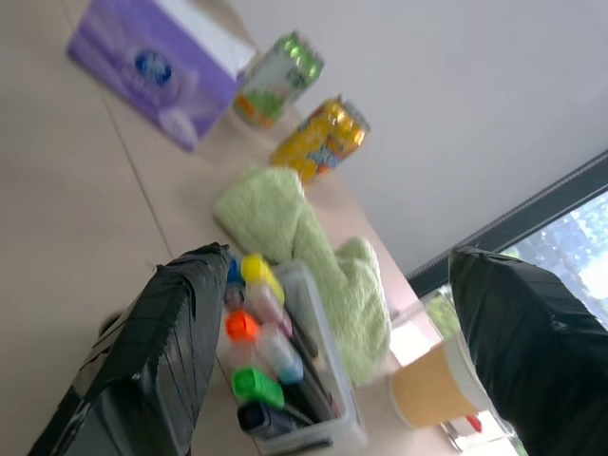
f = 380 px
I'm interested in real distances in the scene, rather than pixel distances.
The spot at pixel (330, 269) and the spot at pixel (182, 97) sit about 7 inches from each other.
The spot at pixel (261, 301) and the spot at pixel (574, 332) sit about 5 inches from each other.
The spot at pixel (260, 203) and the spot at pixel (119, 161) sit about 4 inches from each other.
